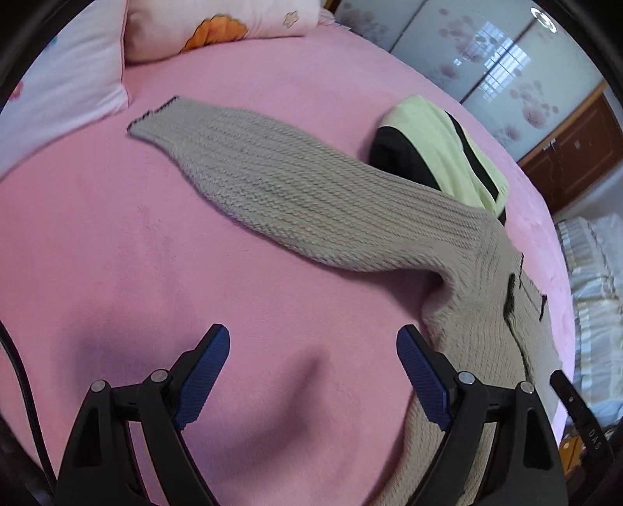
What is the depth value of point (154,229)?
15.6 cm from the camera.

Work out how far point (338,85) is from the camera's viewpoint.
Close to 37.8 cm.

Depth of point (503,263) minus depth of point (393,322)?
Something like 7.7 cm.

Check: point (245,372) nearer than 6.8 cm to camera?
No.

Depth estimate for point (139,354), please.
Roughly 12.0 cm.

What's the depth of point (269,372) in this frame?
The depth is 14.9 cm.

Tell me the distance between point (269,372) and point (154,229).
About 13.8 cm apart.

